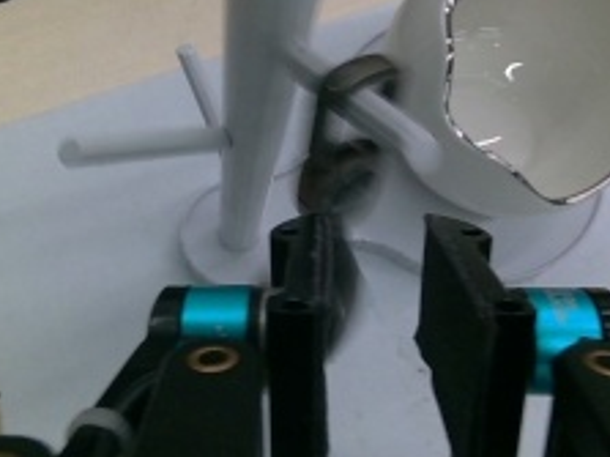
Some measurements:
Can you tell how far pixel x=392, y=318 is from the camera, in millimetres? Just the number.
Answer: 313
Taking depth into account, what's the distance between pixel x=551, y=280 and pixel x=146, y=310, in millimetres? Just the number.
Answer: 222
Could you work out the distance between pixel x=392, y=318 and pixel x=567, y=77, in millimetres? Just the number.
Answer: 162
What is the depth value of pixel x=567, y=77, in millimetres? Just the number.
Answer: 321
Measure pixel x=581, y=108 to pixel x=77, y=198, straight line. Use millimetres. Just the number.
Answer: 272
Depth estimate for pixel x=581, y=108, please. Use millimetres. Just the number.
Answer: 320
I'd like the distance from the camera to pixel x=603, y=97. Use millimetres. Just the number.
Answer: 309
